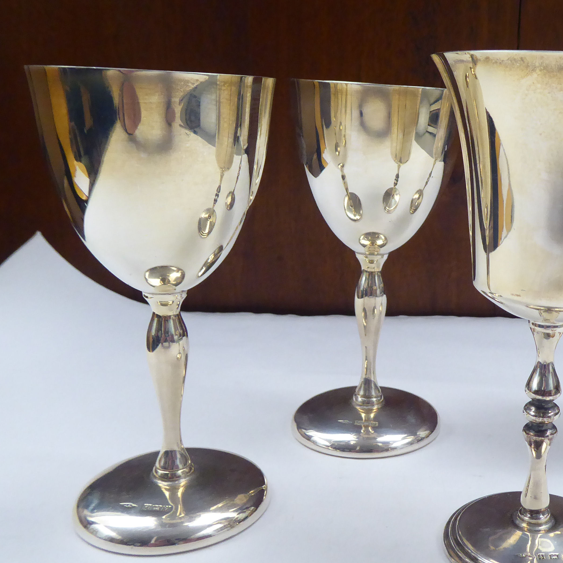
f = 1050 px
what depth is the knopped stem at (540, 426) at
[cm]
The depth is 35 centimeters.

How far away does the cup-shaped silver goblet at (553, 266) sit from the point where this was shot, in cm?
That's 31 centimeters.

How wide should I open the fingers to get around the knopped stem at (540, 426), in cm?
That'd be about 1 centimeter.

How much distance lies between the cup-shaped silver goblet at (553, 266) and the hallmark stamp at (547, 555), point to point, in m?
About 0.10 meters, straight-line.

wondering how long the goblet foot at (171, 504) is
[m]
Approximately 0.07 meters.

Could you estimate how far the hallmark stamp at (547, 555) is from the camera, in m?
The depth is 0.34 meters.

